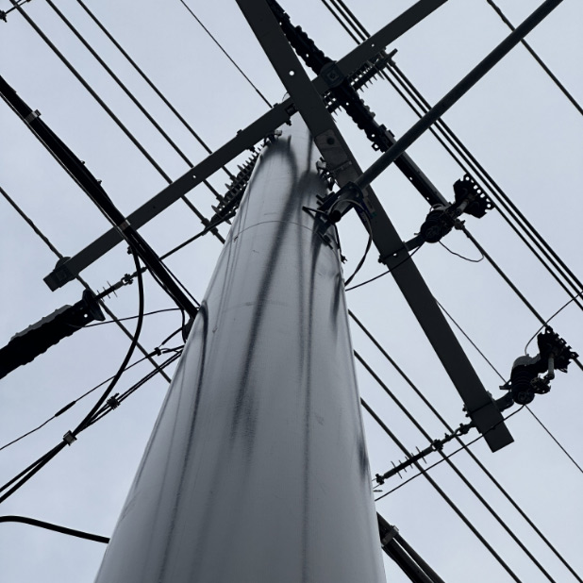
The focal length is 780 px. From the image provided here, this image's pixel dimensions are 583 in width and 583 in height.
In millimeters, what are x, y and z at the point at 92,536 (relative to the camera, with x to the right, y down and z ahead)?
(-1222, 1506, 4816)

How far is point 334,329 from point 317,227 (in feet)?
3.36

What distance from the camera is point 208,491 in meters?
2.07

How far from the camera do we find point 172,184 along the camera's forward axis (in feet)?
22.9

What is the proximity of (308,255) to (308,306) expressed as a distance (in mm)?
553

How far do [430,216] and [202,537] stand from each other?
4367 mm

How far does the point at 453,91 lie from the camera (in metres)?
4.84

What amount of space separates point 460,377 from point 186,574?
485cm

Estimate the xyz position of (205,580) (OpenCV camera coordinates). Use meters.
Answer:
(-0.20, 0.67, 1.81)

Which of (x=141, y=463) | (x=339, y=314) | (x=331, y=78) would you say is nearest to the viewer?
(x=141, y=463)

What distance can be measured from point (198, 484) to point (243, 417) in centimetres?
29

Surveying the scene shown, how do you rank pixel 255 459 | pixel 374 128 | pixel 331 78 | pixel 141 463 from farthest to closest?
pixel 374 128, pixel 331 78, pixel 141 463, pixel 255 459

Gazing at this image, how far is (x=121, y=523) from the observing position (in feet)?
7.48

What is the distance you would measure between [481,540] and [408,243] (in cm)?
424

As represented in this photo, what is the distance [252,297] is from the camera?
305cm

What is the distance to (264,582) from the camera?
5.97 feet

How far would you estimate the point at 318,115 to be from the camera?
5180 millimetres

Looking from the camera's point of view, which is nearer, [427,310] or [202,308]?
[202,308]

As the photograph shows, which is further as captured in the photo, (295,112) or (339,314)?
(295,112)

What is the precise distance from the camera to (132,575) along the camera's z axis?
1.92 m

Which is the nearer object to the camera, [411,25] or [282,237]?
[282,237]

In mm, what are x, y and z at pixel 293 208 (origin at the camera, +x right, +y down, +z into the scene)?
(12, -434, 4121)

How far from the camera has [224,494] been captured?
2049 millimetres
